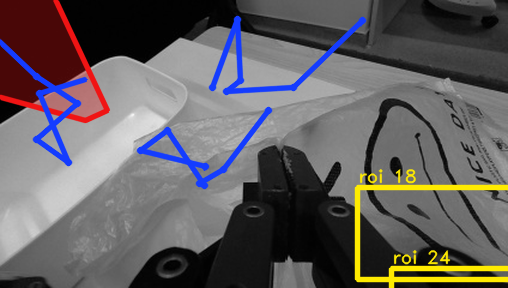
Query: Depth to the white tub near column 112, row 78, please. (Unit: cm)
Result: 38.5 centimeters
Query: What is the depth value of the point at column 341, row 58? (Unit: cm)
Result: 44.4 centimeters
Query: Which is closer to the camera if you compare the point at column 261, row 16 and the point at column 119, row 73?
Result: the point at column 119, row 73
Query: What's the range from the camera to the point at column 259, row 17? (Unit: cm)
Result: 174.3 centimeters
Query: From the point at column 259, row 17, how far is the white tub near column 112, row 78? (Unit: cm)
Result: 157.1 centimeters
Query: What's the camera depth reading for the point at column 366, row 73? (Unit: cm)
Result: 40.5 centimeters
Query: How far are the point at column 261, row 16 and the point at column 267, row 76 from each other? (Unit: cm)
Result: 149.6 centimeters
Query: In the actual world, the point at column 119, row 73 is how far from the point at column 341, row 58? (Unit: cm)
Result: 35.5 centimeters
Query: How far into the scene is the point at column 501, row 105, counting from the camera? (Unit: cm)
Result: 32.2 centimeters
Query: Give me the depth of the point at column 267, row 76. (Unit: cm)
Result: 42.3 centimeters
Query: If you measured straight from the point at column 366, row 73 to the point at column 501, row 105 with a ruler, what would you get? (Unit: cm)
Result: 16.7 centimeters
